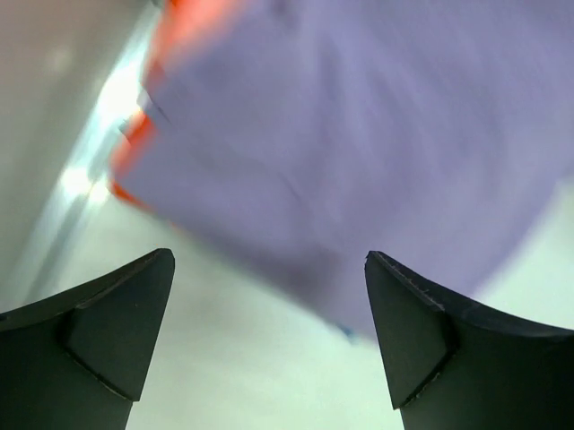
[INFO] the spot at (41,125) z-depth: 24 centimeters
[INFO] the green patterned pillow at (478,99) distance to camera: Not found
[INFO] range to the lavender shirt at (359,134): 27 centimeters
[INFO] true distance the spot at (203,170) to the spot at (433,178): 18 centimeters
